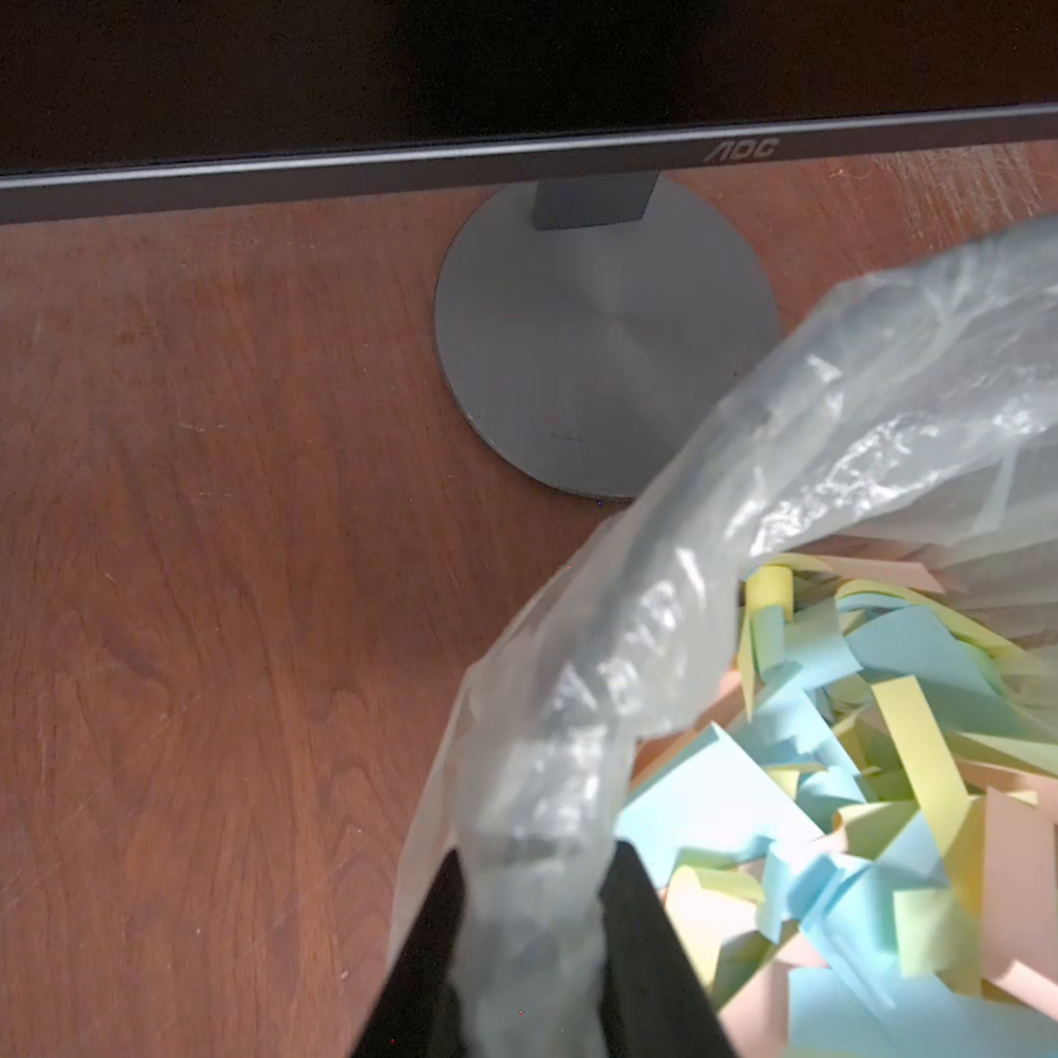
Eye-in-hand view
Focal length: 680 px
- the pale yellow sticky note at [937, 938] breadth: 0.02 meters.
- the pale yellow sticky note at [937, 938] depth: 0.17 meters.
